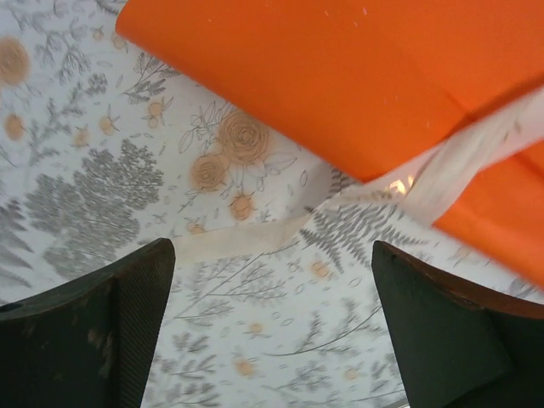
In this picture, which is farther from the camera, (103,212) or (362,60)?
(103,212)

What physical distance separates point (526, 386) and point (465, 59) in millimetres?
188

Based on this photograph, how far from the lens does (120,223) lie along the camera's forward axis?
29.6 cm

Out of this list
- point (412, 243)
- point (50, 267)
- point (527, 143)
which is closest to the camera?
point (527, 143)

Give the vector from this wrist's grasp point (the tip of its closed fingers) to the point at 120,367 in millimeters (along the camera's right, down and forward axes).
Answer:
(-46, 31, -50)

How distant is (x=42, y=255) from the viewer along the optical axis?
31.8cm

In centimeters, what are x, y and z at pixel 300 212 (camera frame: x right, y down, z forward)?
(2.5, 0.6, 26.5)

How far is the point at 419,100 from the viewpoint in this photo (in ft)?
0.65

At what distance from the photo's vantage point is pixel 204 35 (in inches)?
8.32

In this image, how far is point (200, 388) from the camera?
0.31 m

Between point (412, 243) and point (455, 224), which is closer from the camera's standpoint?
point (455, 224)

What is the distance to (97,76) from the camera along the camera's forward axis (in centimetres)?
27.6

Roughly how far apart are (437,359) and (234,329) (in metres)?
0.23

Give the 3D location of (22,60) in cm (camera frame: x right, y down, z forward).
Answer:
(-21.3, -12.5, 28.6)

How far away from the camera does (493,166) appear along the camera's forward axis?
0.640ft

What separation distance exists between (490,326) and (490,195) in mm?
162

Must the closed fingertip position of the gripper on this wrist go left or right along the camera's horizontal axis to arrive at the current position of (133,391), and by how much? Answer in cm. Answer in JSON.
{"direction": "left", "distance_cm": 4.6}

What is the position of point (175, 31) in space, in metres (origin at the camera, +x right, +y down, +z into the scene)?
(-0.060, -0.112, 0.214)

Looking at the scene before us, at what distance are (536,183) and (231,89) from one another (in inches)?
7.78

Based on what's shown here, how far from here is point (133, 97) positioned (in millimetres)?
273

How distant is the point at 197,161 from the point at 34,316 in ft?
0.71

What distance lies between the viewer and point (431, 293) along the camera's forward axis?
0.09 meters

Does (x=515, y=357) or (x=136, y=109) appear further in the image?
(x=136, y=109)

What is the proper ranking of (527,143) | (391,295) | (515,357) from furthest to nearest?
1. (527,143)
2. (391,295)
3. (515,357)

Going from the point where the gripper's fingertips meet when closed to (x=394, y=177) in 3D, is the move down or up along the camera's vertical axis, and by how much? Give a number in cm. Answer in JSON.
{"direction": "up", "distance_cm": 3.6}

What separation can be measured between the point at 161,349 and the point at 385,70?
0.30m

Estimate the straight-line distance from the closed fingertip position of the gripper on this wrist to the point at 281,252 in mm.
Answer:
126
